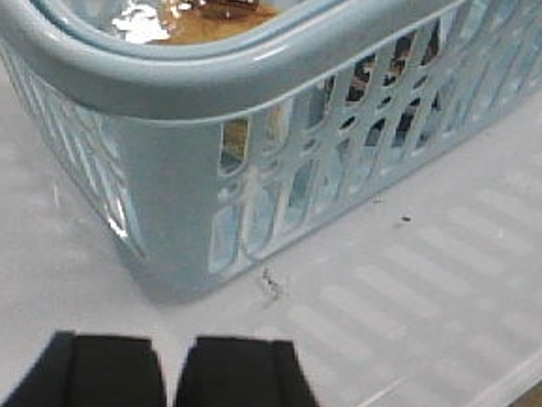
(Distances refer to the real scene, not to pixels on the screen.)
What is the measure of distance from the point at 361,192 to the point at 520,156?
0.295 ft

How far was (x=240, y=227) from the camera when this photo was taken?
0.386 meters

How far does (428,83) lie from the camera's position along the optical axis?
1.299 ft

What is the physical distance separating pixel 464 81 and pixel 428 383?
134mm

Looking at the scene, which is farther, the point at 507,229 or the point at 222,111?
the point at 507,229

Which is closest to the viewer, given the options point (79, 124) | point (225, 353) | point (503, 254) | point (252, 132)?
point (225, 353)

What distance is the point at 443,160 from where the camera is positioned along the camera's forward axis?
18.81 inches

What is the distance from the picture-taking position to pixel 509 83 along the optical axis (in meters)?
0.456

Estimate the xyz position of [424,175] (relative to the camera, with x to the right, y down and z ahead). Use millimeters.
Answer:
(76, -14, 472)

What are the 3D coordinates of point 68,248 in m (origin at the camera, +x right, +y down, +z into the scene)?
(-0.098, 0.022, 0.438)

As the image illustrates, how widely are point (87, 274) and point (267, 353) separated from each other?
33.1cm

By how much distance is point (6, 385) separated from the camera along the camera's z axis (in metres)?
0.395

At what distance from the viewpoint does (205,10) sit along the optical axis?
45.4 cm

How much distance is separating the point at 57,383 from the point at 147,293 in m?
0.327

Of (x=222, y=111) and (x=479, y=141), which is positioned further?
(x=479, y=141)

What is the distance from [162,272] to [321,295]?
0.076m

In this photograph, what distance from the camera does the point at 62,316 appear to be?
416 mm

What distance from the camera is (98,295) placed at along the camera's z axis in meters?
0.423

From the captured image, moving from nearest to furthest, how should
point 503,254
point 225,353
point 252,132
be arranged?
point 225,353
point 252,132
point 503,254

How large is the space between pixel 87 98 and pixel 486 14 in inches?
7.24

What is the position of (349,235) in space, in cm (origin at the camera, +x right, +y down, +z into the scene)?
(3.7, 1.5, 44.8)

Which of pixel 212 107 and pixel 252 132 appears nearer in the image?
pixel 212 107

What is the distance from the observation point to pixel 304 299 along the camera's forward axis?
0.426m
